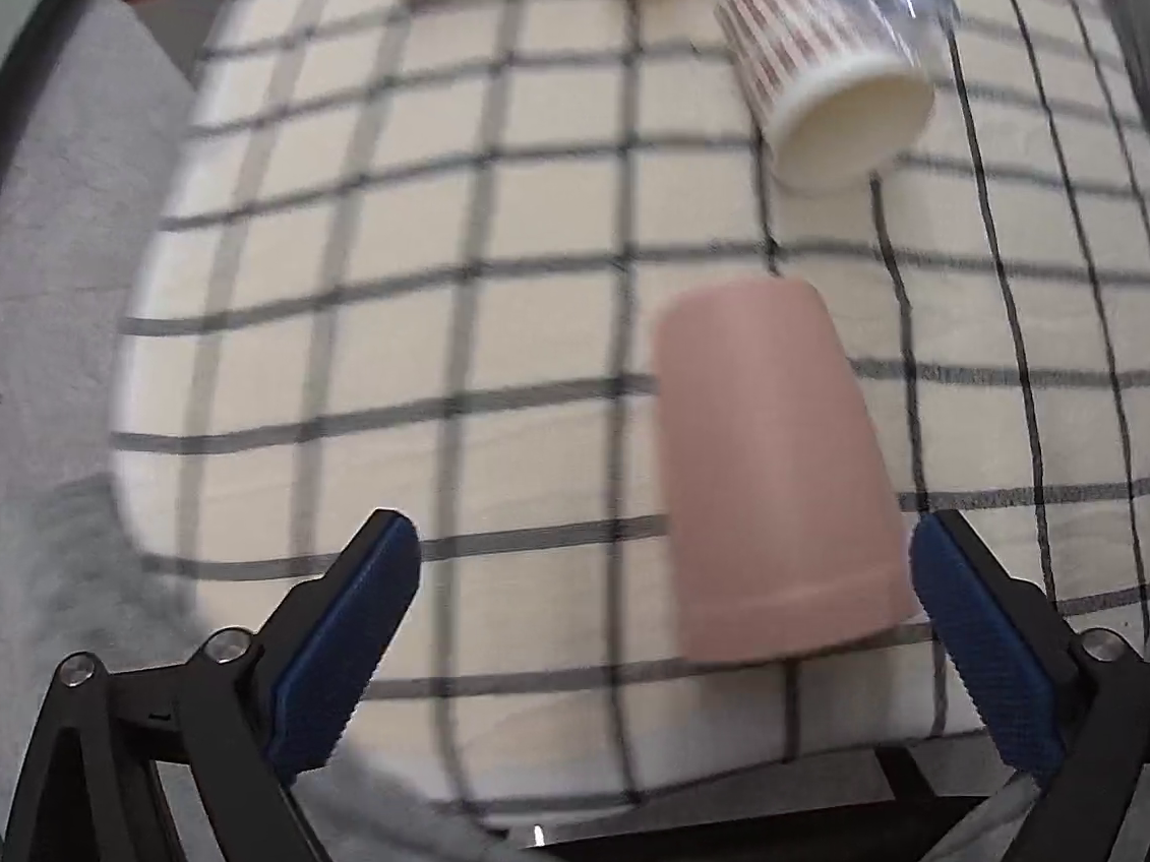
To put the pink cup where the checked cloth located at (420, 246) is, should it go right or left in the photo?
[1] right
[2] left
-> [2] left
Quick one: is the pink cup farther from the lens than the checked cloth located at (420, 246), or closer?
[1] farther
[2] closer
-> [2] closer
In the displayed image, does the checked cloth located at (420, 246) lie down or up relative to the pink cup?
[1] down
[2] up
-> [2] up
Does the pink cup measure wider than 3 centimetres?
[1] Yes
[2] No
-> [1] Yes
